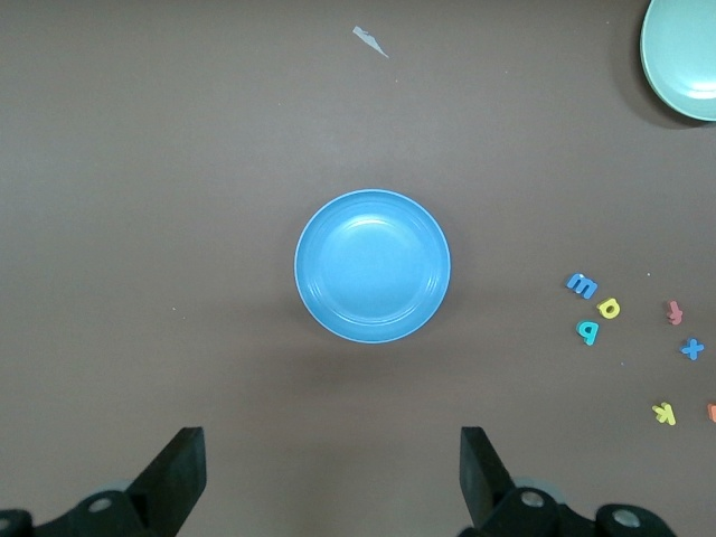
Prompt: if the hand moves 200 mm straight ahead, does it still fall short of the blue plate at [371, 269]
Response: Yep.

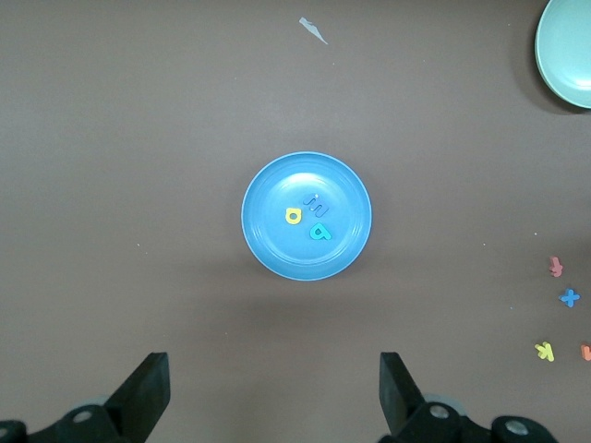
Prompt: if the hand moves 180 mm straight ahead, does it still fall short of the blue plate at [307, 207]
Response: Yep.

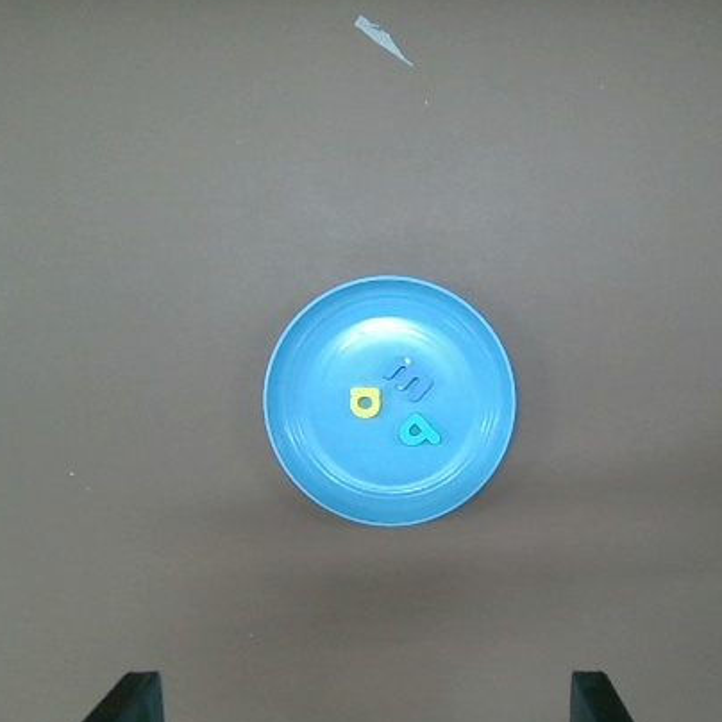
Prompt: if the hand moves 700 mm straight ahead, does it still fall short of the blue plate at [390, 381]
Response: Nope.

